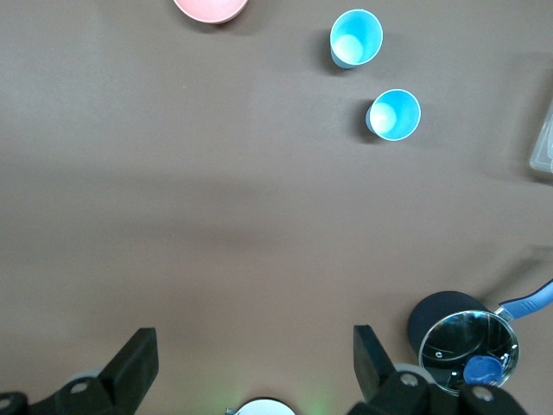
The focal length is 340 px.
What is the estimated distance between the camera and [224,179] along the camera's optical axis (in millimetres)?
630

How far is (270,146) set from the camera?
0.614 meters

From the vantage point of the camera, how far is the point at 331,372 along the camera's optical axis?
0.699 m

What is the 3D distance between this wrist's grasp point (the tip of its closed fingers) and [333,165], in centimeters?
48.4

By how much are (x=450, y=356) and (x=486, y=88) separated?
478mm

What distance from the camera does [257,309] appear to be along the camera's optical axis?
2.226 ft

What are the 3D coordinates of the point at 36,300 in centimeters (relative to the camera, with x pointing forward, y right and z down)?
(70.2, -51.3, 19.4)

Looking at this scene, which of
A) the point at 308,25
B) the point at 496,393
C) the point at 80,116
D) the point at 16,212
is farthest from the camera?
the point at 16,212

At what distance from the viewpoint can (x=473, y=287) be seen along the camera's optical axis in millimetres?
646

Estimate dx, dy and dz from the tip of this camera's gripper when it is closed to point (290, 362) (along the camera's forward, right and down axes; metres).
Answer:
(0.535, 0.036, 0.263)

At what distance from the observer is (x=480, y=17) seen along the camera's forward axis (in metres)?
0.553

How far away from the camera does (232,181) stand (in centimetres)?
63.0

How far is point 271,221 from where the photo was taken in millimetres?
641

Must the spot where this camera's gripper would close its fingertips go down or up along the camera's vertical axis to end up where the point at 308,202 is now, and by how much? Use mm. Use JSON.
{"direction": "up", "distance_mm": 71}

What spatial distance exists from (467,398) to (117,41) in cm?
69.8

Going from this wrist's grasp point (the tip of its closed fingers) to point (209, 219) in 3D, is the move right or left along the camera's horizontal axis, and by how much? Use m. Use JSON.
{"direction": "left", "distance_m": 0.123}

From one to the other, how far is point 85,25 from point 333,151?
1.632ft

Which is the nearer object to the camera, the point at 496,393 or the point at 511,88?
the point at 496,393

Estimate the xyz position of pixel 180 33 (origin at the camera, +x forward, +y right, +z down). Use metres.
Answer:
(0.583, -0.173, -0.308)

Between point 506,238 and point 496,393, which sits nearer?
point 496,393

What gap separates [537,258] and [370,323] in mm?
338

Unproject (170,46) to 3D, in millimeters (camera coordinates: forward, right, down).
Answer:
(588, -191, -288)

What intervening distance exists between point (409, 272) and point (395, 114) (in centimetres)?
30.0

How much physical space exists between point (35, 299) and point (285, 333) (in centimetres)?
53.3

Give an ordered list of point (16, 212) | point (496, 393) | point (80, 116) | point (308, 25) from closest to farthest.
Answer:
1. point (496, 393)
2. point (308, 25)
3. point (80, 116)
4. point (16, 212)

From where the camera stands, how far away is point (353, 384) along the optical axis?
0.702 m
